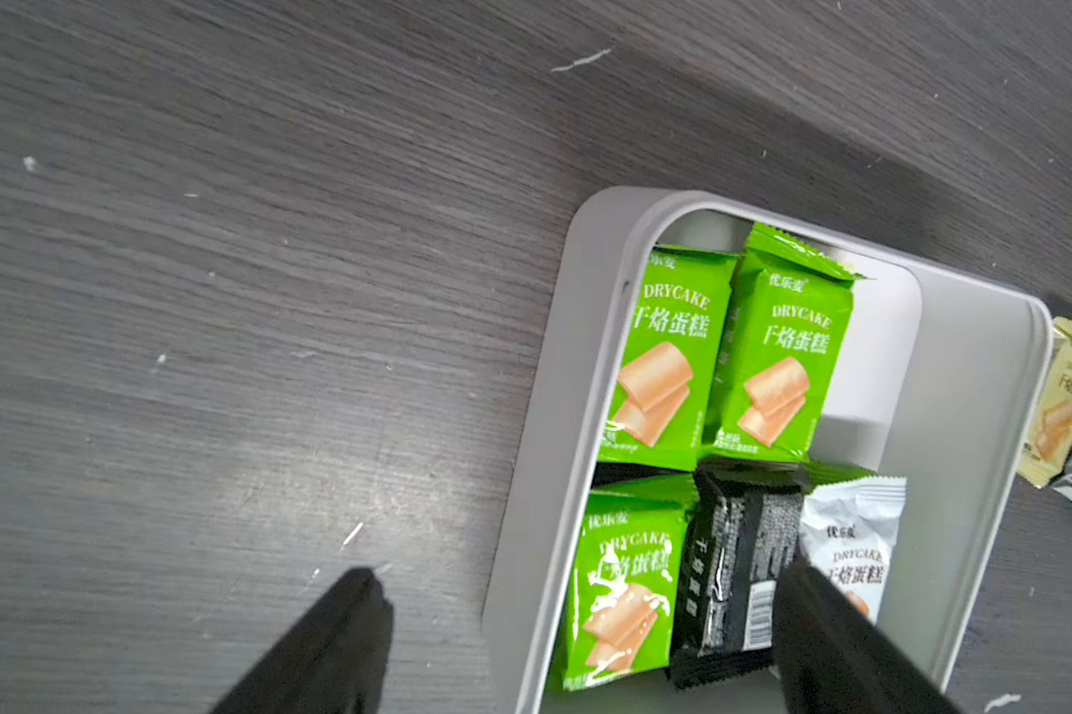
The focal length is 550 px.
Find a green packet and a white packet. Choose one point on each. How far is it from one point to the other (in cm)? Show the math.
Green packet: at (683, 296), depth ≈ 18.2 cm
White packet: at (853, 510), depth ≈ 22.8 cm
Offset in the image plane ≈ 11.6 cm
Depth offset = 22.8 - 18.2 = 4.6 cm
Total distance = sqrt(offset in the image plane^2 + depth offset^2) = sqrt(11.6^2 + 4.6^2) = 12.5 cm
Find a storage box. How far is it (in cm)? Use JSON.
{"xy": [945, 351], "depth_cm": 24.6}
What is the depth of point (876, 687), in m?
0.068
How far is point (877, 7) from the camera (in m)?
0.226
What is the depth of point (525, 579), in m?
0.174
